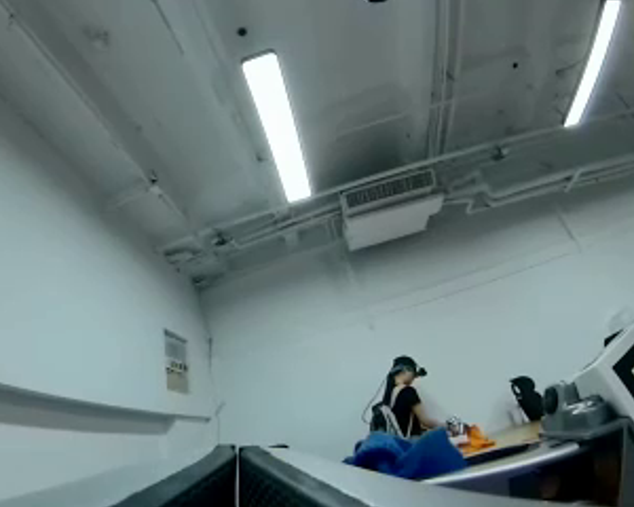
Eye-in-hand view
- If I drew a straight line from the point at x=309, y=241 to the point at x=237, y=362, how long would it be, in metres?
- around 1.57 meters
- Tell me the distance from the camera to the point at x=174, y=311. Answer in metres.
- around 2.76 meters
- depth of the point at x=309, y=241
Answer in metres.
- around 3.70 meters
